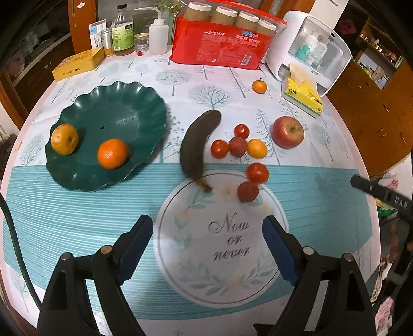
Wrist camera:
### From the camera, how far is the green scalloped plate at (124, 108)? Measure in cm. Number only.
25.8

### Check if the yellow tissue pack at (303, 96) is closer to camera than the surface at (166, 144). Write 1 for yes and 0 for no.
0

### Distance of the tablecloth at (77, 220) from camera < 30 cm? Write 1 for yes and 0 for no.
1

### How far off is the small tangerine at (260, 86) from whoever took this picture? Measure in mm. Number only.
344

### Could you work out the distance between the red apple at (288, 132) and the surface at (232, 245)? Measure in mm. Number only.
215

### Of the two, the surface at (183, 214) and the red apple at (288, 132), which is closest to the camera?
surface at (183, 214)

